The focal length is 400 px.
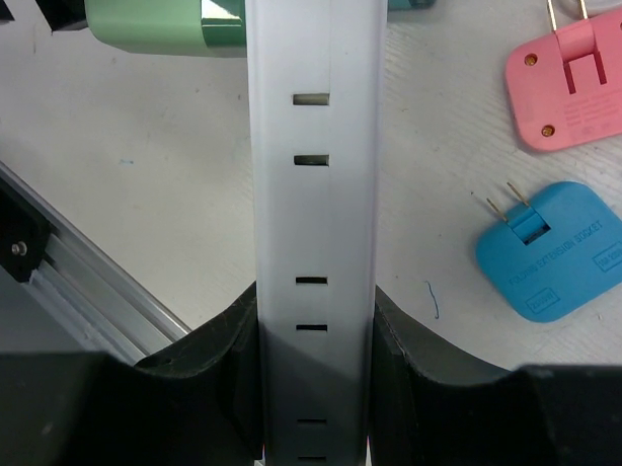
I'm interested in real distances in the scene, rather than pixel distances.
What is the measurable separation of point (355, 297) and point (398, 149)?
158 millimetres

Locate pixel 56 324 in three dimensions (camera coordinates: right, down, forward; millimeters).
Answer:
(-241, 87, 377)

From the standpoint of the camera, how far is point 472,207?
0.223 m

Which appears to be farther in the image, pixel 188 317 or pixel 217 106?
pixel 188 317

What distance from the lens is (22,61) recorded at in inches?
14.19

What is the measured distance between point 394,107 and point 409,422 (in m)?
0.204

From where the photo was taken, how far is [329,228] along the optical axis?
0.094 metres

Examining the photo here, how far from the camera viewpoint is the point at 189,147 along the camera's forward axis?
29.7 centimetres

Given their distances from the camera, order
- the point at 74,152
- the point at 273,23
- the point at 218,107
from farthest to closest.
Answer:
the point at 74,152, the point at 218,107, the point at 273,23

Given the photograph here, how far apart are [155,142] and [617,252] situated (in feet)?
0.997

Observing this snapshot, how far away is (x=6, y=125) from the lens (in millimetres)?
380

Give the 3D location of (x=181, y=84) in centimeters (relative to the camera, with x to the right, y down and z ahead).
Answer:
(-9.4, -10.8, 29.4)

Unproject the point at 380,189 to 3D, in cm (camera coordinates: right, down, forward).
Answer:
(4.2, -2.6, 24.3)

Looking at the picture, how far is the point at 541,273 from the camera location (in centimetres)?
19.7

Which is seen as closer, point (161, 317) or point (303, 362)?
point (303, 362)

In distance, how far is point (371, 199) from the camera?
3.64 inches

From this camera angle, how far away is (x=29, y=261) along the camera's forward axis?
371 mm

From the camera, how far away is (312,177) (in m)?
0.091

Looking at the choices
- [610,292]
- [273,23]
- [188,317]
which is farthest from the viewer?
[188,317]

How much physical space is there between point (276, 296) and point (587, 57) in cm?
18.7

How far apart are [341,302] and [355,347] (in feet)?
0.042

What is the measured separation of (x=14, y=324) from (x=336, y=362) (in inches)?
17.23
